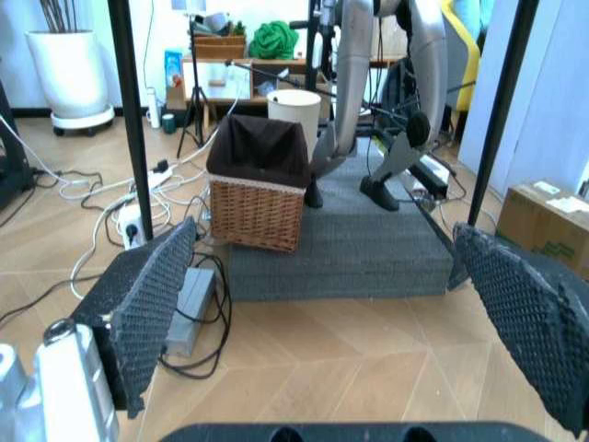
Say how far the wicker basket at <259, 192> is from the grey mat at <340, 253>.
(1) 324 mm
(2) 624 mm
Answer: 1
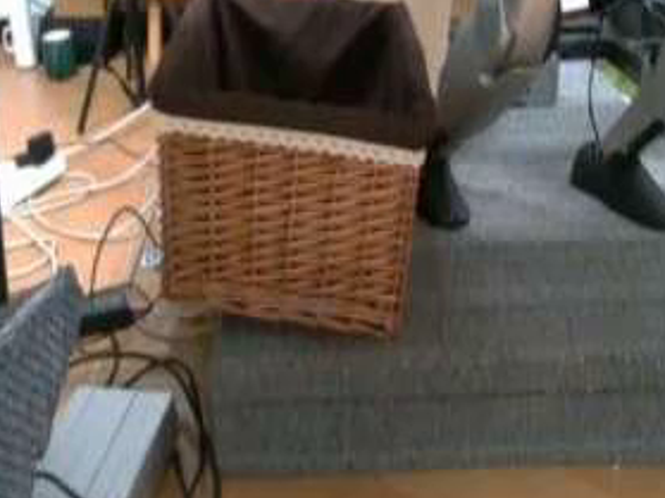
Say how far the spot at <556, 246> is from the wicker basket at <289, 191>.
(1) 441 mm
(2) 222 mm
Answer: 1
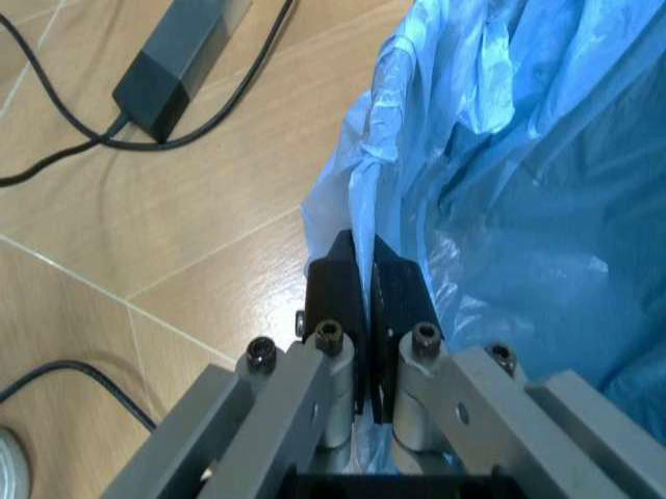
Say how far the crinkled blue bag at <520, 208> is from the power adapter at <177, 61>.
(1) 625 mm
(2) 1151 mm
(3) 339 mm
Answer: 3
